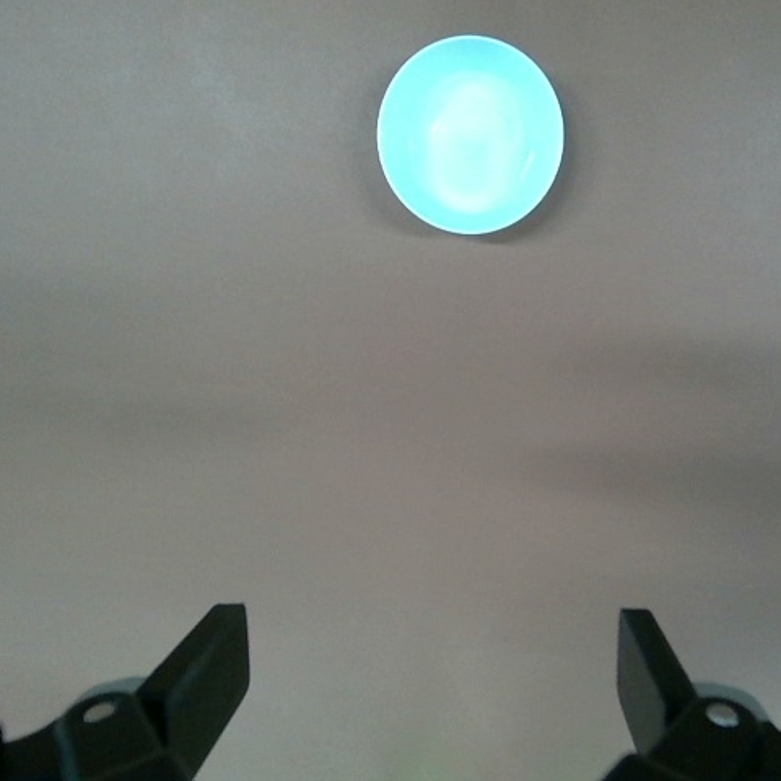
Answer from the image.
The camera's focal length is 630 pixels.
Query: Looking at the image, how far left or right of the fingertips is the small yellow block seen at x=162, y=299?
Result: I can't tell, because I don't see any small yellow block.
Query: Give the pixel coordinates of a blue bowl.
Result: x=471, y=135
